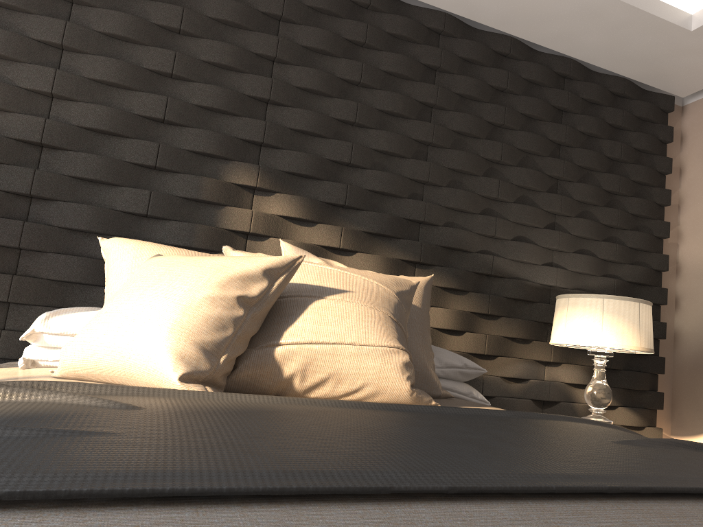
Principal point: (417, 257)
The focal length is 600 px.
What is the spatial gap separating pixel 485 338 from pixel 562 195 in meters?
0.94

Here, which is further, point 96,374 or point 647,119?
point 647,119

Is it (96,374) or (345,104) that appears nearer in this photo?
(96,374)

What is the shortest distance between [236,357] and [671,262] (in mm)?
2957

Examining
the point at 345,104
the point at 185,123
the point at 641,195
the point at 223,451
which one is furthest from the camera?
the point at 641,195

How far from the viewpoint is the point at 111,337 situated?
4.56ft

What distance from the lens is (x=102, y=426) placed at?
796mm

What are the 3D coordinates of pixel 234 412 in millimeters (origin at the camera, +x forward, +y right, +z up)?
(1016, -309, -261)

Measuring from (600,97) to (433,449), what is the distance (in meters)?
3.01

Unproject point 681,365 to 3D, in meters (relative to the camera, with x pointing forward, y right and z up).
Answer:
(3.55, 1.55, -0.64)

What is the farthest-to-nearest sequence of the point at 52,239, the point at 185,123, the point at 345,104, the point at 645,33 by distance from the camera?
the point at 645,33 → the point at 345,104 → the point at 185,123 → the point at 52,239

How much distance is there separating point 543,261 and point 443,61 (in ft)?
3.79

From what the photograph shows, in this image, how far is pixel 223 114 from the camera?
8.49ft

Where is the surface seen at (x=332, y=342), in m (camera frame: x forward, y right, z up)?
(1.57, -0.22, -0.22)

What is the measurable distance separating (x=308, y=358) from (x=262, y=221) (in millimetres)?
1178

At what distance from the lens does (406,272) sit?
2.87 meters

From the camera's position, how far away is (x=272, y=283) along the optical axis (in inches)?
61.0

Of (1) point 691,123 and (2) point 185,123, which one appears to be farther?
(1) point 691,123

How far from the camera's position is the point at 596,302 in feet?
8.66

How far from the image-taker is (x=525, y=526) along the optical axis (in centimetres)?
69

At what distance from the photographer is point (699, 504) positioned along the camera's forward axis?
88 cm

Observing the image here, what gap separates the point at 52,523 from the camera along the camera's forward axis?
1.76 feet

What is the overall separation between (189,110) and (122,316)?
135 centimetres
